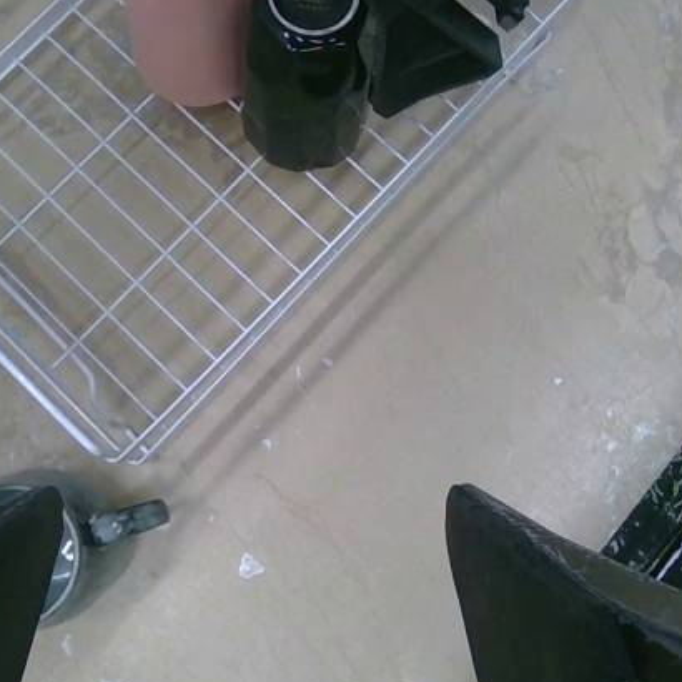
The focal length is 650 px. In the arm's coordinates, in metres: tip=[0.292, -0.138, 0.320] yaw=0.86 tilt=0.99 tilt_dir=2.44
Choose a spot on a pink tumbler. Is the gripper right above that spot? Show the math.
Pink tumbler: pixel (188, 29)
Where the gripper would land: (278, 496)
Gap right in the image ≈ -0.048 m
Gap up in the image ≈ 0.263 m
Image right, in the arm's axes = (cos(yaw), sin(yaw)) = (cos(0.86), sin(0.86)) = (0.652, 0.758)
Image up, in the arm's axes = (-sin(yaw), cos(yaw)) = (-0.758, 0.652)
Move = gap right × image right + gap up × image up = -0.048 × (0.652, 0.758) + 0.263 × (-0.758, 0.652) = (-0.231, 0.135) m
New position = tip + move = (0.292, -0.138) + (-0.231, 0.135) = (0.061, -0.003) m
Distance to move = √((-0.231)² + 0.135²) = 0.268 m
Lined up (within 0.02 m)? 0.268 ≥ 0.02, so no
